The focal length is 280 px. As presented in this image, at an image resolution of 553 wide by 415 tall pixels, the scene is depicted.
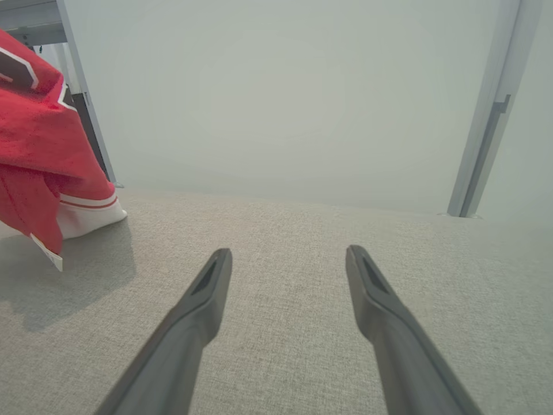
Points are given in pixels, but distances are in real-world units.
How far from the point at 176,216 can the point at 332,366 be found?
0.941 ft

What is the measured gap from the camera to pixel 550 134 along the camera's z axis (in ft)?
1.832

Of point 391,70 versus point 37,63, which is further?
point 391,70

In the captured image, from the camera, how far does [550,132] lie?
0.557m

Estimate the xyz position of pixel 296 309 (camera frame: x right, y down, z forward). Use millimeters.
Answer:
(16, 81, 222)

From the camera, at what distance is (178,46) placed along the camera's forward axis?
706mm

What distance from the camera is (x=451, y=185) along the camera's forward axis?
0.654 metres

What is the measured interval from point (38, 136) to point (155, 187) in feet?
2.438

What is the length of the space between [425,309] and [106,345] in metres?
0.244

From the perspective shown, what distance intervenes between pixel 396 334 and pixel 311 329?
150mm

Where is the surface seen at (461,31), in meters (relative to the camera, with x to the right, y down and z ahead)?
(0.347, -0.331, 0.541)

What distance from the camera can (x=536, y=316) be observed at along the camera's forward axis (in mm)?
213

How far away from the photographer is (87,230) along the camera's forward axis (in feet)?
1.097

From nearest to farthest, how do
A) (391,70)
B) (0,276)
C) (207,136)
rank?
(0,276)
(391,70)
(207,136)

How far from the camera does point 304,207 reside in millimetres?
412

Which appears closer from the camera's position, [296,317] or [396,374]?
[396,374]

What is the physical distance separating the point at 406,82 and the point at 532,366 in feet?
1.868

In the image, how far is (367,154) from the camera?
2.227ft

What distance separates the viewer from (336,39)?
0.607 metres

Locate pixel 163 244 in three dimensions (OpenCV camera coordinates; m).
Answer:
(-0.125, 0.041, 0.317)

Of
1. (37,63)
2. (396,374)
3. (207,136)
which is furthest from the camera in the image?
(207,136)

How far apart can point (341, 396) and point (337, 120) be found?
60.4 cm
